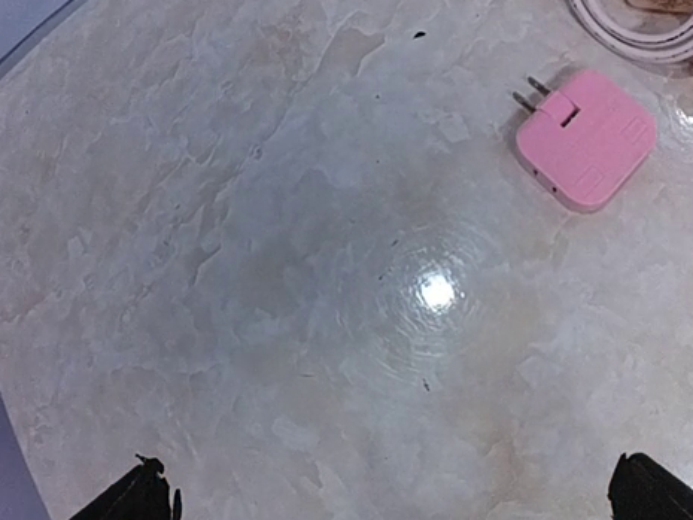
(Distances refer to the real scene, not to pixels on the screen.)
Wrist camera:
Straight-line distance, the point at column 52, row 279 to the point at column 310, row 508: nine inches.
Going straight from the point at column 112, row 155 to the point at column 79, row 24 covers five inches.
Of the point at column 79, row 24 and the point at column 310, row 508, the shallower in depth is the point at column 310, row 508.
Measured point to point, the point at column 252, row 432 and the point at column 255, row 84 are eight inches apart.
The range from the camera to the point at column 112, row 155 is thirteen inches.
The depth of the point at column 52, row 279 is thirteen inches.
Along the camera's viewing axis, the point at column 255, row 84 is twelve inches out.
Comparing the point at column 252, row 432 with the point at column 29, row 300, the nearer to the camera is the point at column 252, row 432.
